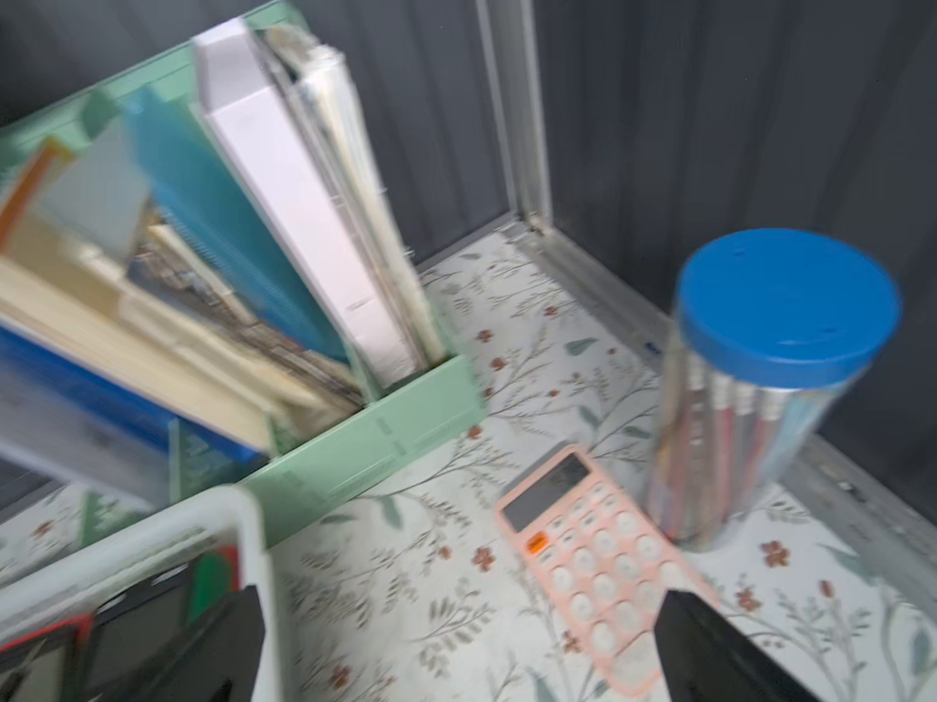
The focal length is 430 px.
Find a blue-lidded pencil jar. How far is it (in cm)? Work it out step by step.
Location: (781, 296)
Endpoints: (675, 322), (811, 432)
Size in the image = √((811 − 675)² + (432 − 322)²) = 175 px
True size ≈ 7.1 cm
Distance = focal length × true size / size in the image = 430 × 7.1 / 175 = 17.4 cm
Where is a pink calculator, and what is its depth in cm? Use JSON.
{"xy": [591, 563], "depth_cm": 30.7}
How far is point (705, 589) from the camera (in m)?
0.29
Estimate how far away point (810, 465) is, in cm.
33.2
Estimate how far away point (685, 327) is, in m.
0.17
